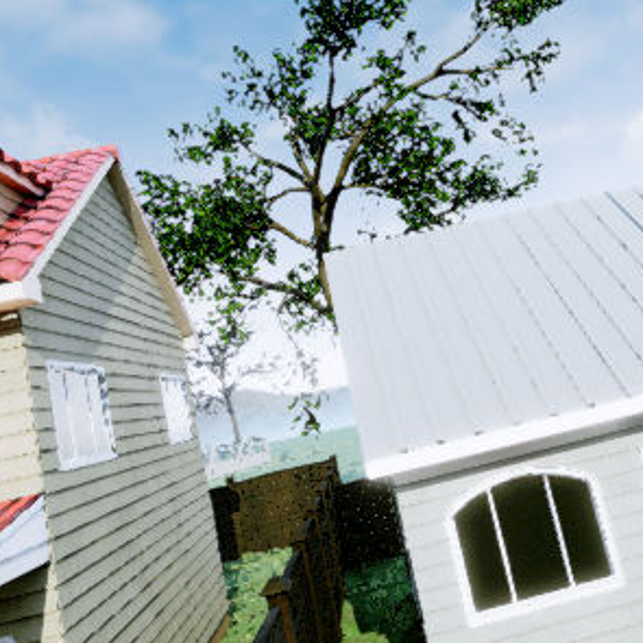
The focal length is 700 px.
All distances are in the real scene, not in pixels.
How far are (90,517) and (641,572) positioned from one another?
23.2 ft

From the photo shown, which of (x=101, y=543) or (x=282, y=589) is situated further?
(x=101, y=543)

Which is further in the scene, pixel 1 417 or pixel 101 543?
pixel 101 543

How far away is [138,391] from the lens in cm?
1288

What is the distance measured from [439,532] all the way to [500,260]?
446cm

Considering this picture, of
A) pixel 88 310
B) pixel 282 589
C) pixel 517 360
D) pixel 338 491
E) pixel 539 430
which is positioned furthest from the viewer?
pixel 338 491

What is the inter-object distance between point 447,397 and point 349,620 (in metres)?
7.19

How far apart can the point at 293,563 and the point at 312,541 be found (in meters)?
2.90

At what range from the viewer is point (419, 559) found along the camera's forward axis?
8.69m

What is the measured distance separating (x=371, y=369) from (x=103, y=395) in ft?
14.0

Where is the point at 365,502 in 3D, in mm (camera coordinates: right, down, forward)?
(1234, 4618, 18548)

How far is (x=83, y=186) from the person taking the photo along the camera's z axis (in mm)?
11177

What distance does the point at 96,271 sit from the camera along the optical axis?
11.9 m

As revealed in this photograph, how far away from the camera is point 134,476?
11.8 metres

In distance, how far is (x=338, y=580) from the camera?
1565 cm

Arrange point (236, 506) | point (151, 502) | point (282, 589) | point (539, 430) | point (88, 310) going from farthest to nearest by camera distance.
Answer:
point (236, 506) → point (151, 502) → point (88, 310) → point (539, 430) → point (282, 589)

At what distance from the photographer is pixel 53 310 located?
988 cm

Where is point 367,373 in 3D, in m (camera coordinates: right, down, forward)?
(0.67, 0.68, 9.57)

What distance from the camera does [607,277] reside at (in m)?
10.1

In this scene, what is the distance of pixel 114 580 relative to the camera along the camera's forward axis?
1020 centimetres

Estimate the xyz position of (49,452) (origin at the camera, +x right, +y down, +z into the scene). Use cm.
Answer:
(-319, 152, 899)

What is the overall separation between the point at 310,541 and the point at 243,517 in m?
12.6

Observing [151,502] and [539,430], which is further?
[151,502]
